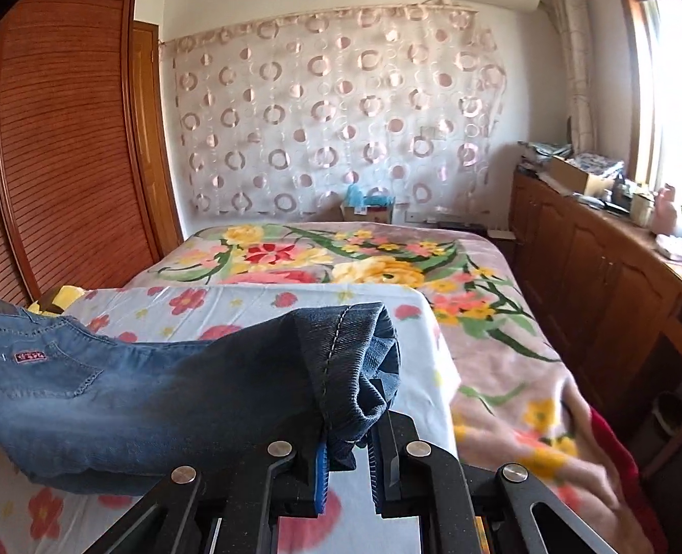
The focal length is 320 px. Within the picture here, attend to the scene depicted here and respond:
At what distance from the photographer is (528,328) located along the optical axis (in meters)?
0.703

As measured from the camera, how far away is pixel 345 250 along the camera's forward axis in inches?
46.64

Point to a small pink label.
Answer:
(30, 355)

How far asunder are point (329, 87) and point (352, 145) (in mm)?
409

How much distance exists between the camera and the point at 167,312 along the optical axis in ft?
1.125

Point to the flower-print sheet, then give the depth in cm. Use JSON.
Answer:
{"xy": [259, 308], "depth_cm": 34.2}

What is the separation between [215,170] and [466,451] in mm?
2246

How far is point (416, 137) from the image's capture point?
186.2 centimetres

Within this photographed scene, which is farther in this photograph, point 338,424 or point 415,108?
point 415,108

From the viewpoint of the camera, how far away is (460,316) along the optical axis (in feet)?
2.527

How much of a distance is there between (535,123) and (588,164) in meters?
0.632

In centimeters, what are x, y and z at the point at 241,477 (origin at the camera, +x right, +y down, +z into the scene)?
(-2.3, 4.5, 6.2)

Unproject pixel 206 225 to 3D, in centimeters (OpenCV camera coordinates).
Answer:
(-100.7, -40.4, 230.5)

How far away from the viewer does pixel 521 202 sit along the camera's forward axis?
1.740m

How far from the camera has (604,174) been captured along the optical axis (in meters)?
1.129

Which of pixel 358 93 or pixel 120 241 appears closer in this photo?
pixel 120 241

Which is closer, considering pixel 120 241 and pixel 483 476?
pixel 483 476

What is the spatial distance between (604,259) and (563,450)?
977mm

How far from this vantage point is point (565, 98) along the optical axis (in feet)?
5.038
